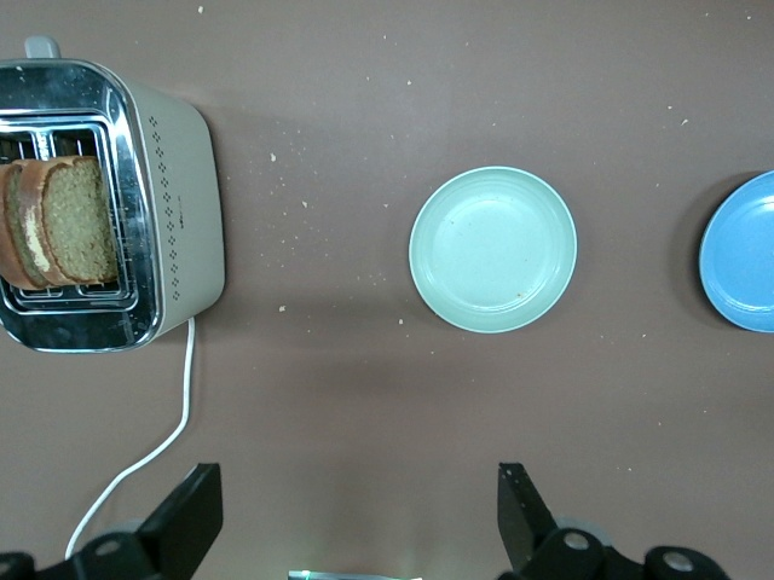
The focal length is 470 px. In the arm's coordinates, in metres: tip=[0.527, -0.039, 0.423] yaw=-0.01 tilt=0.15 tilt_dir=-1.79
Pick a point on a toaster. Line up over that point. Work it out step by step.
Toaster: pixel (63, 105)
Where the gripper would land: (393, 263)
Offset right in the image ≈ -0.257 m
Offset up in the image ≈ 0.165 m
Image right, in the arm's axes = (cos(yaw), sin(yaw)) = (cos(-0.01), sin(-0.01)) = (1.000, -0.010)
Image up, in the arm's axes = (-sin(yaw), cos(yaw)) = (0.010, 1.000)
Move = offset right × image right + offset up × image up = -0.257 × (1.000, -0.010) + 0.165 × (0.010, 1.000) = (-0.255, 0.168) m
Goal = tip + move = (0.527, -0.039) + (-0.255, 0.168) = (0.272, 0.129) m
Distance to move = √((-0.255)² + 0.168²) = 0.305 m
Already lined up (within 0.02 m)? 0.305 ≥ 0.02, so no
